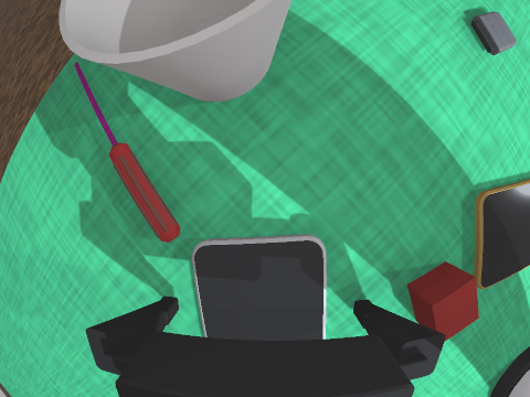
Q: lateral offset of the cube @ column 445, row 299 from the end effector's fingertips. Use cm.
9.4 centimetres to the right
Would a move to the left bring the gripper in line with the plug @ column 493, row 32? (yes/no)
no
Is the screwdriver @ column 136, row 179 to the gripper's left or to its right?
left
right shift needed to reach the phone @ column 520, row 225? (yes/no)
yes
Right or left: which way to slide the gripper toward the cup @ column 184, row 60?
left
